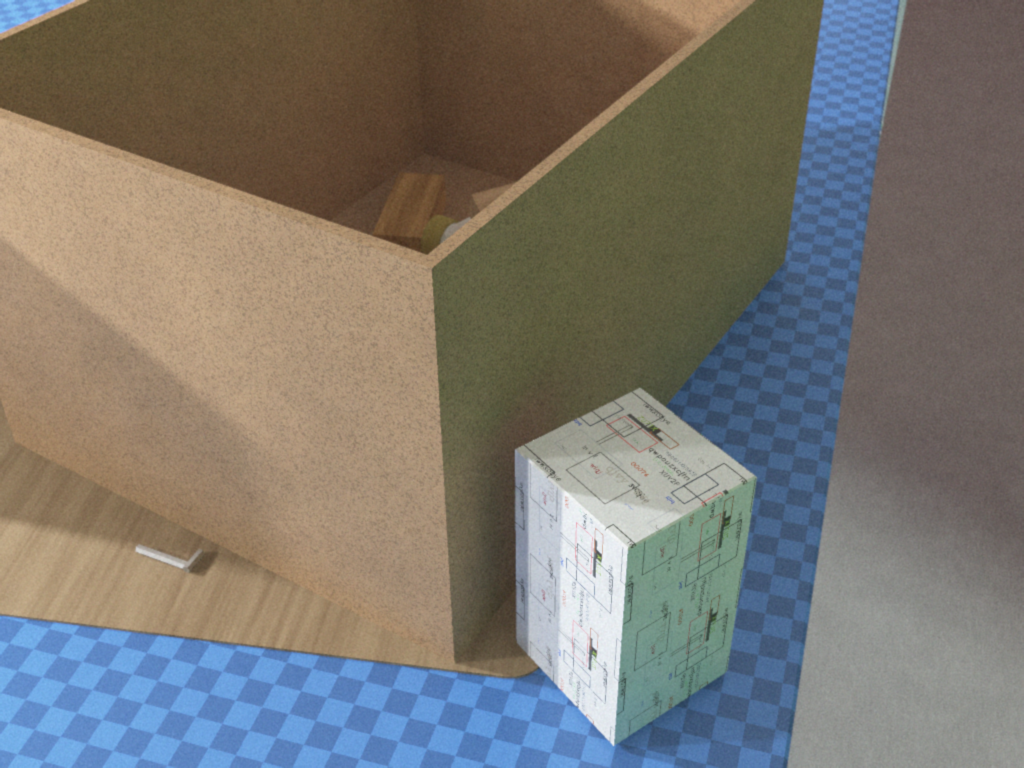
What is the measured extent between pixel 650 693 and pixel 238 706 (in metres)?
0.186

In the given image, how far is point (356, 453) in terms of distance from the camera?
1.762 ft

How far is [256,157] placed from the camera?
2.625 feet

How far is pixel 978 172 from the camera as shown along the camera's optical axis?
240.3 cm

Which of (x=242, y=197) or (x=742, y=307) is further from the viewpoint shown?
(x=742, y=307)

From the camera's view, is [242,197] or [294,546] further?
[294,546]

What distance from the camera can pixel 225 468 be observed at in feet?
1.977

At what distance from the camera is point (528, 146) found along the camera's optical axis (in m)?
0.908

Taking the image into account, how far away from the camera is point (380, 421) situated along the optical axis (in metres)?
0.515

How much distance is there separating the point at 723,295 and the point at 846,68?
431 millimetres

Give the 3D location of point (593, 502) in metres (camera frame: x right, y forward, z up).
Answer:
(0.032, 0.493, -0.046)

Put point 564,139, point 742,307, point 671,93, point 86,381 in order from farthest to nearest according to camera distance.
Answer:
point 564,139 → point 742,307 → point 86,381 → point 671,93

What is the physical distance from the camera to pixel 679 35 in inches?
31.24

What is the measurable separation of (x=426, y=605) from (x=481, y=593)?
29 millimetres

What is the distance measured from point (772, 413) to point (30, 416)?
416 mm

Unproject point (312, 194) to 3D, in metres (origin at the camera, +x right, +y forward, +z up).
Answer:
(-0.137, 0.863, 0.130)

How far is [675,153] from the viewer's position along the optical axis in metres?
0.615
